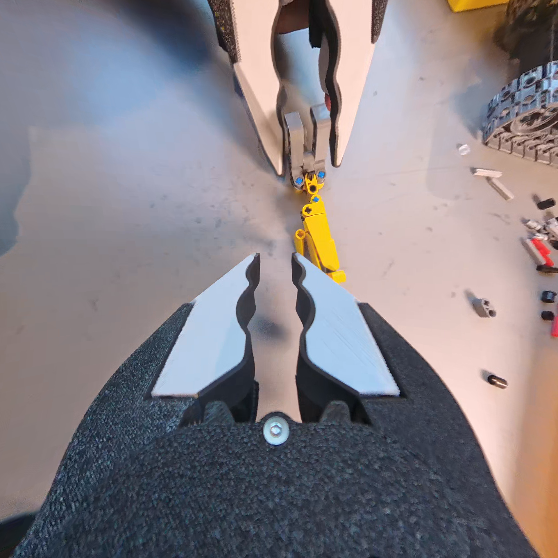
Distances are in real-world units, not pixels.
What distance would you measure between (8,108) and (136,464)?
25.4 cm

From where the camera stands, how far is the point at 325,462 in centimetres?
4.7

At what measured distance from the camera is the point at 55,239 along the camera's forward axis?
0.506ft

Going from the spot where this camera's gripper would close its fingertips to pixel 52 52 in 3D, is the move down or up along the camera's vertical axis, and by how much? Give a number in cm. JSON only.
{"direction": "up", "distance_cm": 15.5}

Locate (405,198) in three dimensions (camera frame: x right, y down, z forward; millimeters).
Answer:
(103, -66, 191)

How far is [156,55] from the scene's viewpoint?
18.5cm

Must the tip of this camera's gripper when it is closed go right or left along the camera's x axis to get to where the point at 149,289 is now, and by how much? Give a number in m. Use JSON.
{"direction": "left", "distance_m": 0.086}

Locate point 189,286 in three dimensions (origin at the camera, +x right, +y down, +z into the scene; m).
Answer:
(-0.061, 0.005, 0.160)

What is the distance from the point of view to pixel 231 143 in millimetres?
181

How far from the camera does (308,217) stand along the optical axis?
0.517 ft

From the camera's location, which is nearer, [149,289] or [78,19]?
[149,289]

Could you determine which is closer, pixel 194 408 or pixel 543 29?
pixel 194 408

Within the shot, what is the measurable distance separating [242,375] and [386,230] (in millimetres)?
163

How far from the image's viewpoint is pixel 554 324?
0.602 ft

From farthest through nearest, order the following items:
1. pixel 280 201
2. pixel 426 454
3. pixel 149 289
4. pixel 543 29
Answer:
pixel 543 29
pixel 280 201
pixel 149 289
pixel 426 454

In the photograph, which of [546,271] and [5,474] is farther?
[546,271]

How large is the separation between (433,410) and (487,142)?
259 millimetres

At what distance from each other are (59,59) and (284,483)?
0.958 ft

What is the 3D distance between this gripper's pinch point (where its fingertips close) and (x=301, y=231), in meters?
0.03

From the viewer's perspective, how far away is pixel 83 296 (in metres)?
0.15

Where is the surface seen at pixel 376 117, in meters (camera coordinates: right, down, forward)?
(0.083, -0.138, 0.200)

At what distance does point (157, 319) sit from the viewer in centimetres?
15.3

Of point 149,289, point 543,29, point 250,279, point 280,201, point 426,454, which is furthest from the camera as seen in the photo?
point 543,29

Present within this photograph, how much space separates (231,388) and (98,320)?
0.13 meters

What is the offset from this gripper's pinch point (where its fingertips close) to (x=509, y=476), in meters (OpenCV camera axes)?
(0.160, 0.152, 0.010)

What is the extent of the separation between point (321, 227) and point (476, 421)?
17.7cm

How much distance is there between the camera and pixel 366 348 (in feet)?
0.25
